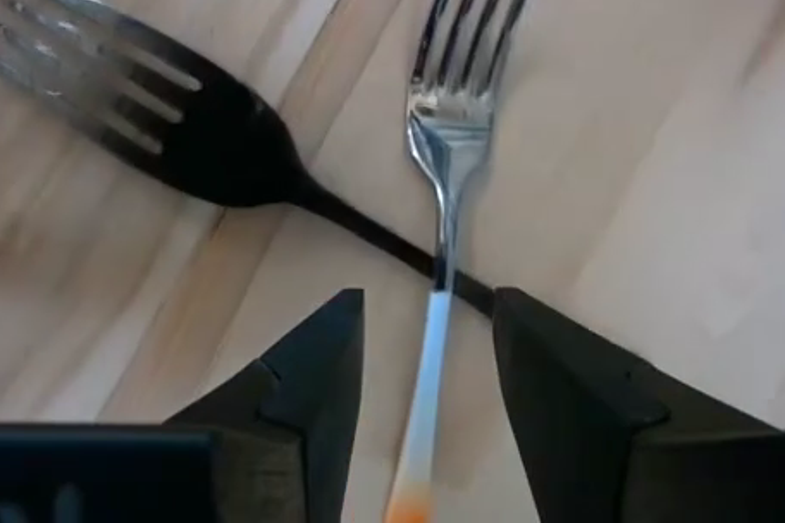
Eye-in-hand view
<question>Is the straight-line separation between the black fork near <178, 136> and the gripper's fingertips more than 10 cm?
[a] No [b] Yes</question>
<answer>a</answer>
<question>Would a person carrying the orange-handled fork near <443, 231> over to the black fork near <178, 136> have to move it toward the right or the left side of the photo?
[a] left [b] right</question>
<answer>a</answer>
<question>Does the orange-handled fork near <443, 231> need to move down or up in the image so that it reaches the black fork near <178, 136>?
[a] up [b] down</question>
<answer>a</answer>
